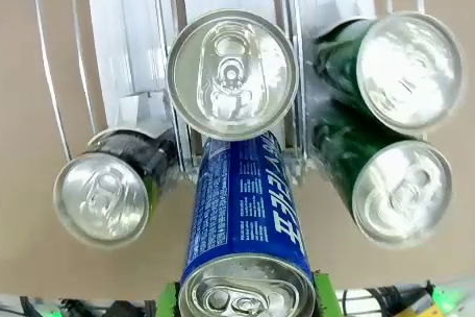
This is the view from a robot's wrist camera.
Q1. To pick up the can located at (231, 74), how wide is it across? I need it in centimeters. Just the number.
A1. 5.1

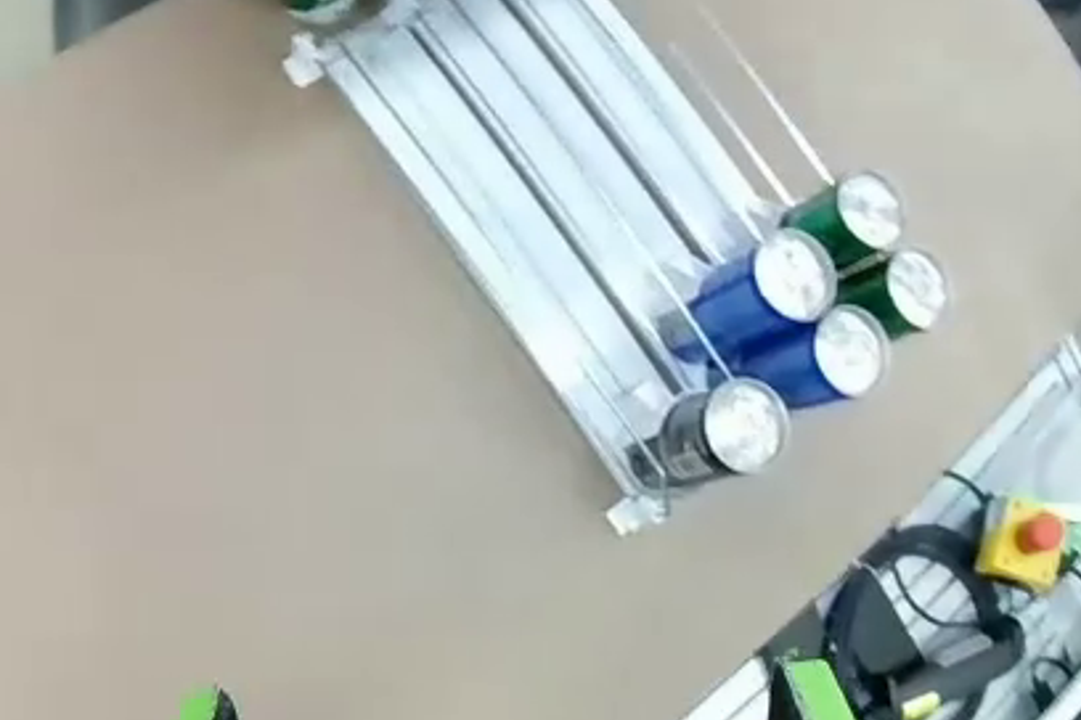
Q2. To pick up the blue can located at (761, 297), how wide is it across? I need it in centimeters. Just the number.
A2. 5.1

